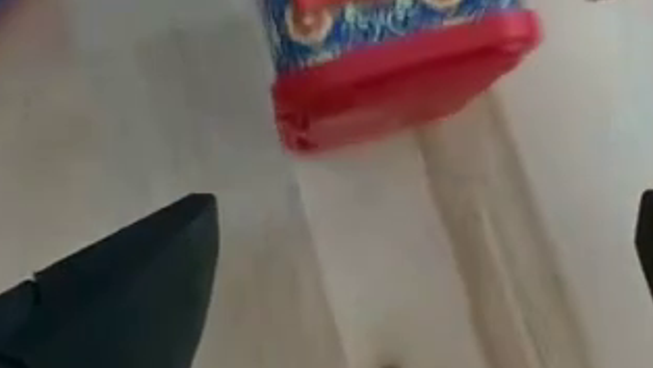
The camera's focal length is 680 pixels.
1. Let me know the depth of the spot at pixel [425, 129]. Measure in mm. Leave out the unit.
169
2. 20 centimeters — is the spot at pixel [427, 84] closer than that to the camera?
yes
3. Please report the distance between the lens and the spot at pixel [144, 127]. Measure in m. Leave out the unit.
0.169
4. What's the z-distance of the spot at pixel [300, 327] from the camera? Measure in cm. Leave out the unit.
16.6
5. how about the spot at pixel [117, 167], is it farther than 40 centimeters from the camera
no
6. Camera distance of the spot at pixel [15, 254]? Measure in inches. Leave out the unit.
6.6
